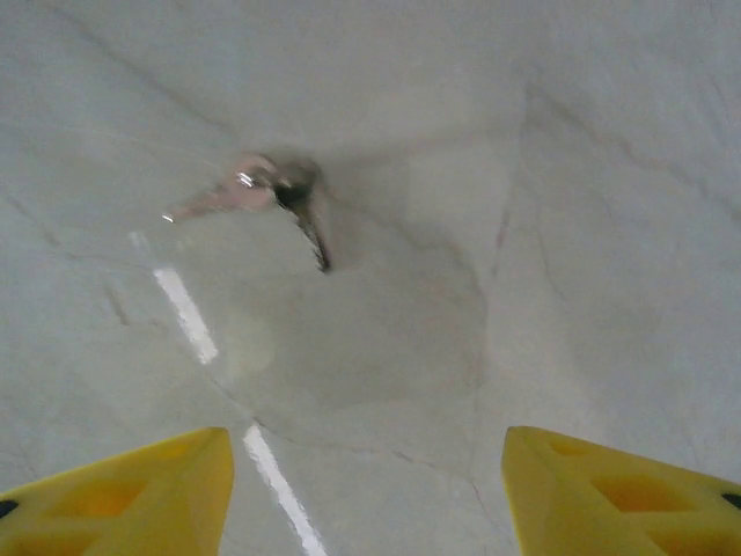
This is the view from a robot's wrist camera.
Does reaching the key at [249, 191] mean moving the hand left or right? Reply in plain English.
Confirmed: left.
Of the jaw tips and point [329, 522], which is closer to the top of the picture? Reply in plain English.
The jaw tips are nearer the top of the picture than point [329, 522].
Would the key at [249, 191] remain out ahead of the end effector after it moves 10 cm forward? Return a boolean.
False
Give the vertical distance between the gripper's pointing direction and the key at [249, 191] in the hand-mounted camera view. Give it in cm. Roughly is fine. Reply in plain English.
The key at [249, 191] is 4 cm up.
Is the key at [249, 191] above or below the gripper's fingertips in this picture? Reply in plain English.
In the picture, the key at [249, 191] is above the gripper's fingertips.
